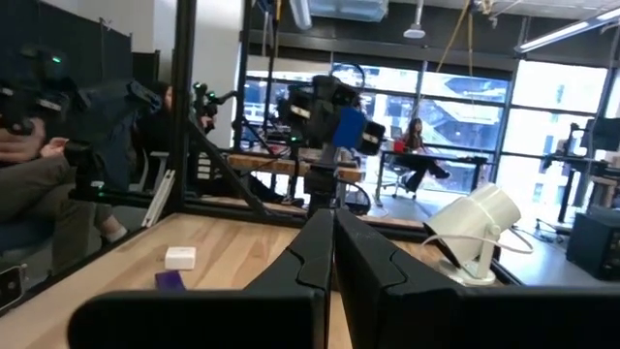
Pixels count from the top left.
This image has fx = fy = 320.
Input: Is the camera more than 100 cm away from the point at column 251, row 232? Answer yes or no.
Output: No.
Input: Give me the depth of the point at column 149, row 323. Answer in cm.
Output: Measured from the camera, the point at column 149, row 323 is 3.5 cm away.
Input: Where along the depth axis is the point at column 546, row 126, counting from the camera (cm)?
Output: In camera coordinates, the point at column 546, row 126 has a depth of 400.3 cm.
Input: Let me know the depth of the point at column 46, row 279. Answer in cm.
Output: In camera coordinates, the point at column 46, row 279 has a depth of 44.7 cm.
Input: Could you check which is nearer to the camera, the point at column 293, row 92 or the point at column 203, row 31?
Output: Between the point at column 293, row 92 and the point at column 203, row 31, the one closer to the camera is the point at column 293, row 92.
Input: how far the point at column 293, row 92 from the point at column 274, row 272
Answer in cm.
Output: The distance separating the point at column 293, row 92 and the point at column 274, row 272 is roughly 49.7 cm.
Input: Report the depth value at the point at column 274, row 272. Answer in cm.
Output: Looking through the camera, the point at column 274, row 272 is about 6.4 cm away.
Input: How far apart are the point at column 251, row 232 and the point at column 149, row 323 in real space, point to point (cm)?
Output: The point at column 251, row 232 and the point at column 149, row 323 sit about 70.4 cm from each other.
